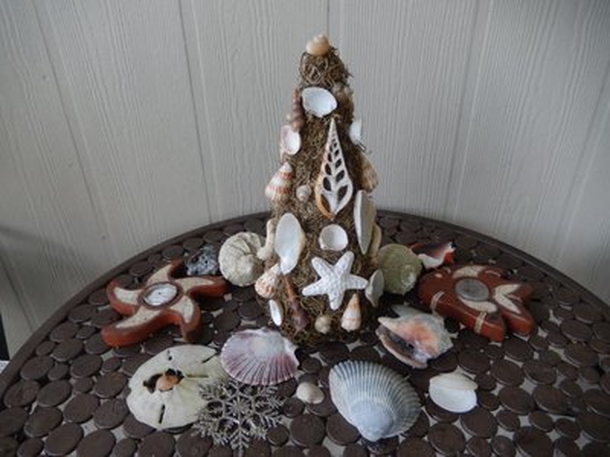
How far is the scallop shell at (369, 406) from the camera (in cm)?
42.6
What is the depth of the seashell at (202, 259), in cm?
62.1
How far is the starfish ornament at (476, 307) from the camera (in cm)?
49.9
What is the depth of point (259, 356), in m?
0.431
